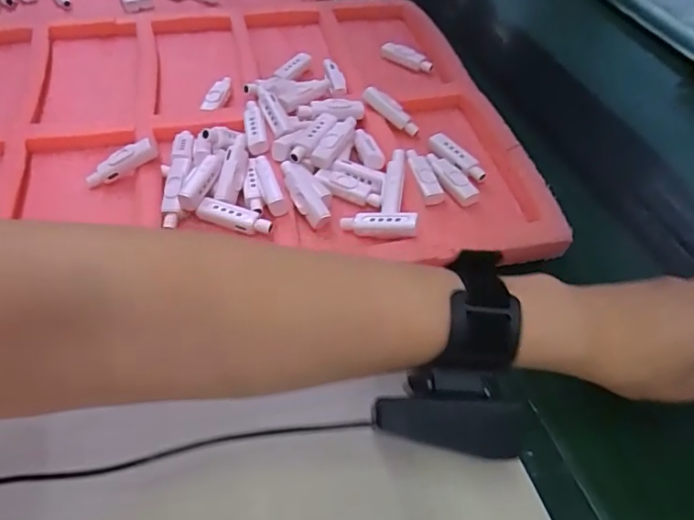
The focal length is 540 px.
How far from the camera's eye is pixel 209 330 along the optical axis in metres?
0.206

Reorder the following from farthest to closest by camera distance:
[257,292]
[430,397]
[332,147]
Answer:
[332,147], [430,397], [257,292]

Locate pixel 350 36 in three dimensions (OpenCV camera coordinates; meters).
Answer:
(0.004, -0.253, 0.613)

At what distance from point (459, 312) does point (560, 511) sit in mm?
135

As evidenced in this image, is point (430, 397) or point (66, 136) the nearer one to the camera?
point (430, 397)

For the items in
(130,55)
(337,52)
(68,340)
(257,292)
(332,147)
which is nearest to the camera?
(68,340)

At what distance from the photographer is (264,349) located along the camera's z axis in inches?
8.52

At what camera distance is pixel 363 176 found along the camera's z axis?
0.414 metres

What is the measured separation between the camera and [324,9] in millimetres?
613

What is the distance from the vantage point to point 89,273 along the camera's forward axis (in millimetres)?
187

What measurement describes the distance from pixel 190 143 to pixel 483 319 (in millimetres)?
282

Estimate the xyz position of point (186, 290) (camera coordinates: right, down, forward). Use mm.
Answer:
(-59, 11, 199)

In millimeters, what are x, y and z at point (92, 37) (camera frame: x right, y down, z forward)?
(-259, -226, 553)

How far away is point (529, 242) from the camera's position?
379 mm

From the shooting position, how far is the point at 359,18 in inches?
24.00

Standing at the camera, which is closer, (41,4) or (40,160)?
(40,160)

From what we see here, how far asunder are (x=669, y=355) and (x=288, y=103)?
0.337 metres

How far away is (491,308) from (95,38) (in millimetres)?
502

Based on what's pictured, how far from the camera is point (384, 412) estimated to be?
0.849 ft

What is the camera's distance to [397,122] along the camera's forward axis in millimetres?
464

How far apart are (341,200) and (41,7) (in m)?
0.428

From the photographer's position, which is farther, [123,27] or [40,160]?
[123,27]

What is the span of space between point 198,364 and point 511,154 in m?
0.326
